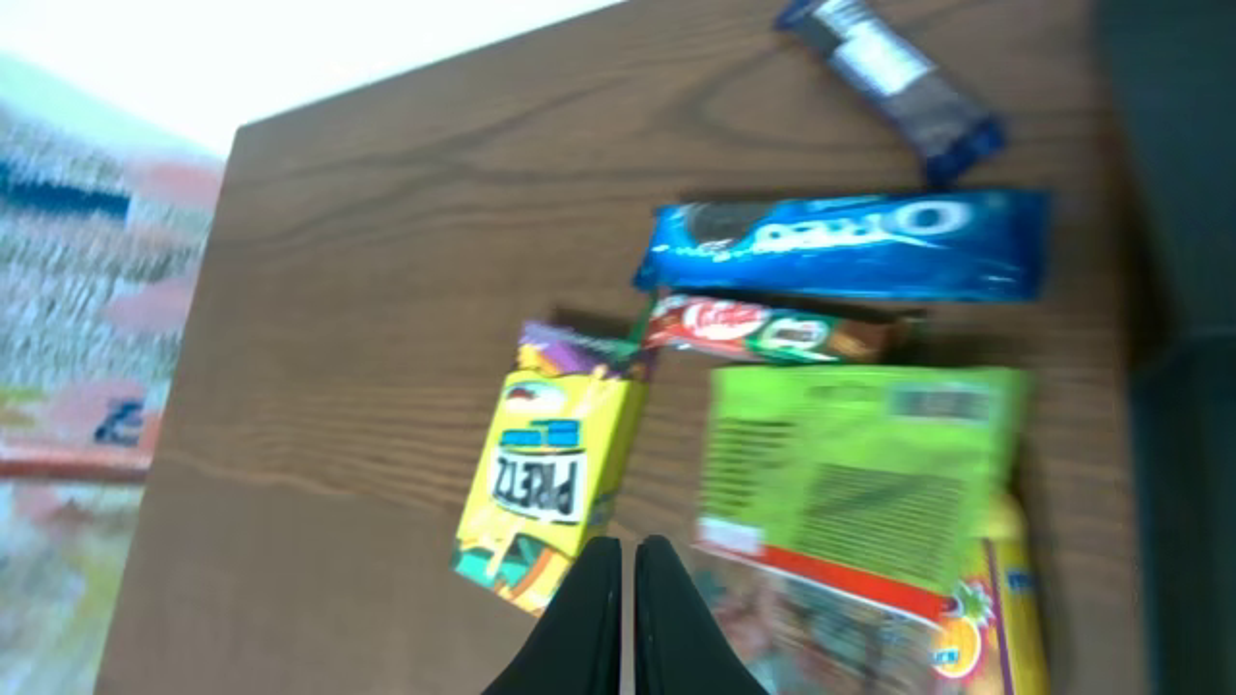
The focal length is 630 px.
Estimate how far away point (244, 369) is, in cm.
53.8
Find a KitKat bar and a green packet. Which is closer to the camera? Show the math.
KitKat bar: at (744, 331), depth ≈ 30.7 cm
Green packet: at (860, 454), depth ≈ 25.4 cm
Depths: 25.4 < 30.7
Answer: green packet
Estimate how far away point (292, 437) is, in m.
0.486
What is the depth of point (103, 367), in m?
0.732
